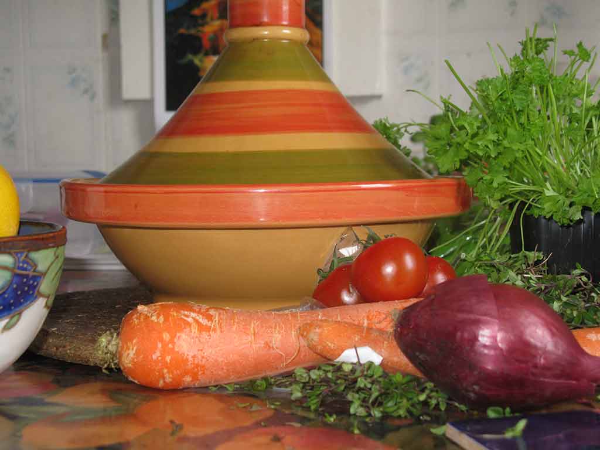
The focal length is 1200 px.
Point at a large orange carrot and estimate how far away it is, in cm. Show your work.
Location: (226, 342)
Endpoints: (118, 354), (416, 301)
Size in pixels = sqrt((416 - 118)^2 + (354 - 301)^2) = 303 px
Actual size ≈ 17.8 cm
Depth = focal length * actual size / size in pixels = 1200 * 17.8 / 303 = 70.5 cm
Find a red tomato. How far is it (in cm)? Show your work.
Location: (390, 270)
Endpoints: (351, 281), (425, 261)
Size in pixels = sqrt((425 - 351)^2 + (281 - 261)^2) = 77 px
Actual size ≈ 4.8 cm
Depth = focal length * actual size / size in pixels = 1200 * 4.8 / 77 = 74.8 cm
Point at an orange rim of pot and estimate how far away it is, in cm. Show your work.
Location: (261, 203)
Endpoints: (63, 206), (471, 197)
Size in pixels = sqrt((471 - 63)^2 + (206 - 197)^2) = 408 px
Actual size ≈ 25.0 cm
Depth = focal length * actual size / size in pixels = 1200 * 25.0 / 408 = 73.5 cm
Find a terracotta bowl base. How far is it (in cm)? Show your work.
Location: (238, 260)
Endpoints: (125, 265), (422, 244)
Size in pixels = sqrt((422 - 125)^2 + (265 - 244)^2) = 298 px
Actual size ≈ 19.1 cm
Depth = focal length * actual size / size in pixels = 1200 * 19.1 / 298 = 76.9 cm
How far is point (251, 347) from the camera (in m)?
0.711
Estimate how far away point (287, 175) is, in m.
0.751
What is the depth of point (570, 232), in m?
0.809
